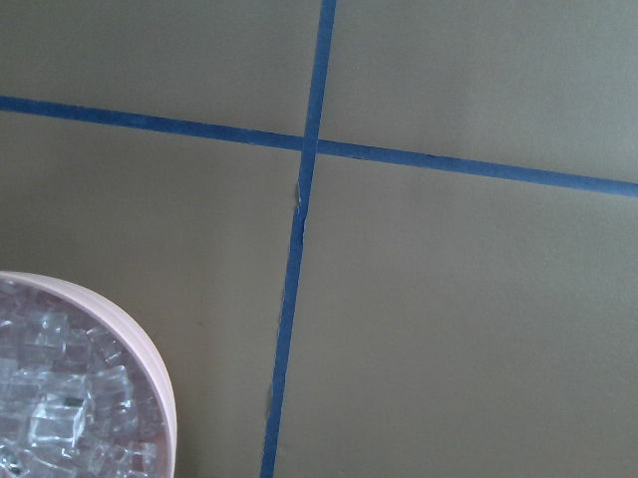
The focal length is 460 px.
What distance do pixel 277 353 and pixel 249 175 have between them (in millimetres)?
132

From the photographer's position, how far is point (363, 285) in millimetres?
342

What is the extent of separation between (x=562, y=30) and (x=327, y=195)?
20.9 centimetres

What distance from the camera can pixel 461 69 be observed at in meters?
0.33

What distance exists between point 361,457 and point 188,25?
0.34 m

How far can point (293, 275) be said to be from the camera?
33.9 centimetres

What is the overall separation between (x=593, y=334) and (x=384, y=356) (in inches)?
6.44

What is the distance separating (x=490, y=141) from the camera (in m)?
0.34

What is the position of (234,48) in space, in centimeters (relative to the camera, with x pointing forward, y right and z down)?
(32.3, -6.0, -13.3)

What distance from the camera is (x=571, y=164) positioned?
0.34 m

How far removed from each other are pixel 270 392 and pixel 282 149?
7.10 inches

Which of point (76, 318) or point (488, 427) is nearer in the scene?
point (76, 318)

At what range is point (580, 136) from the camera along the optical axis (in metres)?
0.34

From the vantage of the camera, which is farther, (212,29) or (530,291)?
(530,291)

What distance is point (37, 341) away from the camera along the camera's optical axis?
0.27 metres

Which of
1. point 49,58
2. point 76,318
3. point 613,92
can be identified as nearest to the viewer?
point 76,318

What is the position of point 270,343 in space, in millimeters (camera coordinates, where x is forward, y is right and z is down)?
(342, -37, 78)

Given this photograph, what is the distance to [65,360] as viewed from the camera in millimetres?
276

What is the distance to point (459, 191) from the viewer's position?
1.115 feet

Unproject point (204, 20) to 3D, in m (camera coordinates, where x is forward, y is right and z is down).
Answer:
(0.320, -0.080, -0.151)

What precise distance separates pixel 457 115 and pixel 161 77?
0.21 metres

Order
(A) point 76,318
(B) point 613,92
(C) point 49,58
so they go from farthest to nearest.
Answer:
(B) point 613,92 > (C) point 49,58 > (A) point 76,318

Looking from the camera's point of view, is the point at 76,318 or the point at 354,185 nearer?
the point at 76,318
